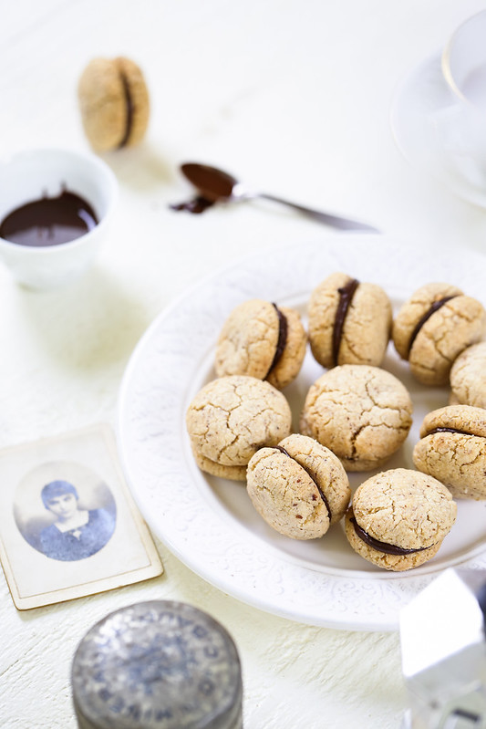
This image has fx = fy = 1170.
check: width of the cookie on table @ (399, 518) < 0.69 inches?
No
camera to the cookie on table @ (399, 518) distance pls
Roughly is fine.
16 inches
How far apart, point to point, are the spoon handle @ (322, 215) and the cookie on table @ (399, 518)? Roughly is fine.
8 inches
